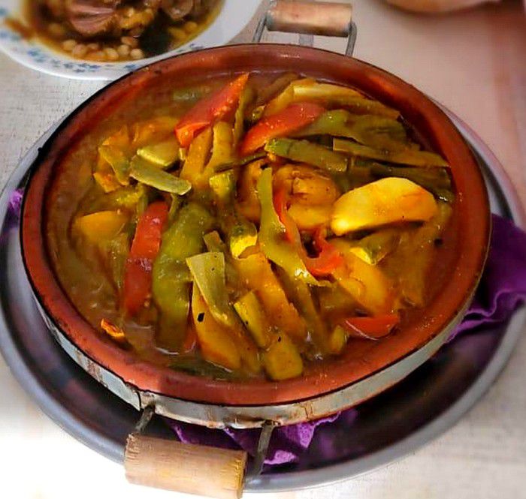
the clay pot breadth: 27.8 cm
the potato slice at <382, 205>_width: 2.7 cm
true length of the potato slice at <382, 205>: 6.1 cm
